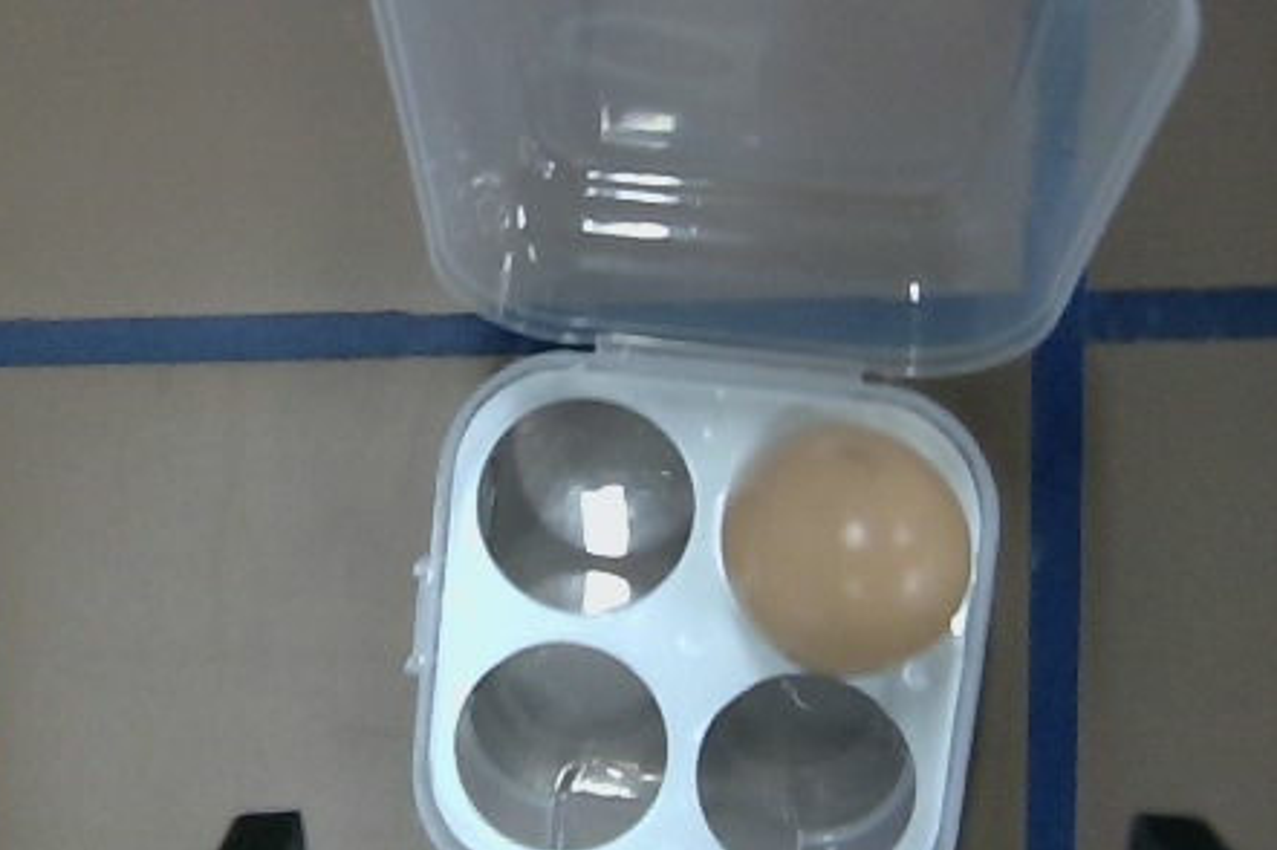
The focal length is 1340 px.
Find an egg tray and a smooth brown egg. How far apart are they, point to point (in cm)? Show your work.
Egg tray: at (622, 758), depth ≈ 26.4 cm
Smooth brown egg: at (847, 550), depth ≈ 21.3 cm
Offset in the image plane ≈ 5.8 cm
Depth offset = 26.4 − 21.3 = 5.1 cm
Distance = √(offset in the image plane² + depth offset²) = √(5.8² + 5.1²) = 7.7 cm
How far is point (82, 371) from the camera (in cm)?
28.6
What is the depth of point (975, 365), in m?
0.26
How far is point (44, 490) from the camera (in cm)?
29.0
